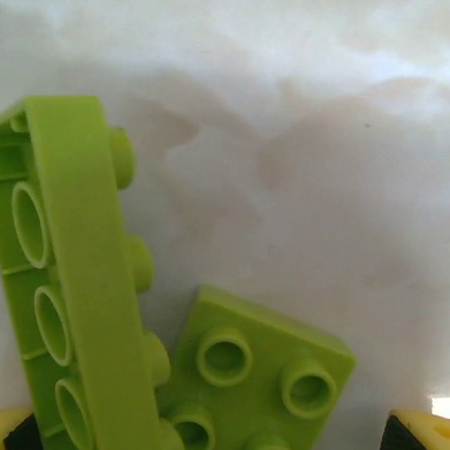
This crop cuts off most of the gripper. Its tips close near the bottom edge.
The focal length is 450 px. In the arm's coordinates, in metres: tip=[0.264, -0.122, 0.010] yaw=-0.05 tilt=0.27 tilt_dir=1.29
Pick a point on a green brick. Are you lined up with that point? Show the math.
Green brick: pixel (52, 166)
Spot straight below the gripper: (216, 430)
Offset right in the picture ≈ -0.022 m
Offset up in the picture ≈ 0.053 m
Picture right, in the arm's axes = (cos(yaw), sin(yaw)) = (cos(-0.05), sin(-0.05)) = (0.999, -0.050)
Picture up, in the arm's axes = (-sin(yaw), cos(yaw)) = (0.050, 0.999)
Move = offset right · picture right + offset up · picture up = -0.022 · (0.999, -0.050) + 0.053 · (0.050, 0.999) = (-0.019, 0.054) m
New position = tip + move = (0.264, -0.122) + (-0.019, 0.054) = (0.245, -0.068) m
Length of the move = √((-0.019)² + 0.054²) = 0.057 m
Lined up (within 0.02 m)? 0.057 ≥ 0.02, so no
